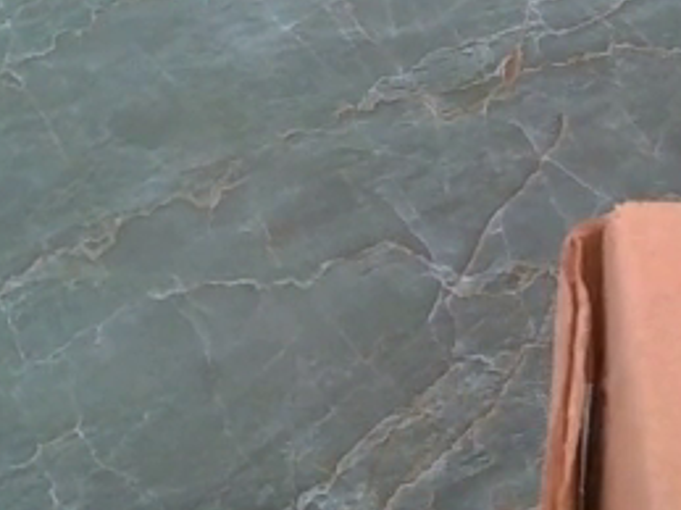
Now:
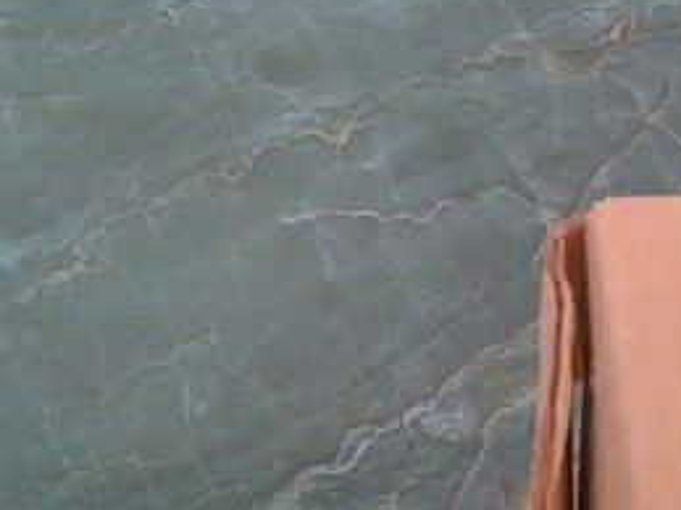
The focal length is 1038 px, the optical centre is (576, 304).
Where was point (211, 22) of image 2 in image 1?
[61, 83]
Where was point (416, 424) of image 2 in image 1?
[312, 509]
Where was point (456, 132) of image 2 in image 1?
[337, 186]
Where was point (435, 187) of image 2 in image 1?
[317, 248]
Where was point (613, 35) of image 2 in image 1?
[499, 71]
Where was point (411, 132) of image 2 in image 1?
[288, 189]
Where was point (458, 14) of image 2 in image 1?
[332, 58]
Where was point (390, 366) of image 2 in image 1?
[279, 448]
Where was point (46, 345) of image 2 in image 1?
out of view
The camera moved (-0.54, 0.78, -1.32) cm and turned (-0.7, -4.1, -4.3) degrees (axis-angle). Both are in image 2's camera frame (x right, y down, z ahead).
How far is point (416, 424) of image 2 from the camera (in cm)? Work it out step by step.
Match in image 1: (312, 509)
Lens distortion: small
Corrected for the turn = (312, 509) rotated by (0.7, 4.1, 4.3) degrees = (376, 475)
Disparity in y = 475 − 424 = 51 px
Pixels from centre = 475 − 304 = 171 px
Depth = (focal length × move down − pixels from centre × move ahead) / disparity = (1038 × 0.78 − 171 × (-1.32)) / 51 = (809.64 − (-225.72)) / 51 = 1035.36 / 51 = 20.3 cm
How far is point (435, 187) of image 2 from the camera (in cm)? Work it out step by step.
Match in image 1: (317, 248)
Lens distortion: small
Corrected for the turn = (317, 248) rotated by (0.7, 4.1, 4.3) degrees = (400, 220)
Disparity in x = 400 − 435 = -35 px
Pixels from centre = 400 − 576 = -176 px
Depth = (focal length × move right − pixels from centre × move ahead) / disparity = (1038 × (-0.54) − (-176) × (-1.32)) / (-35) = (-560.52 − 232.32) / (-35) = -792.84 / (-35) = 22.7 cm
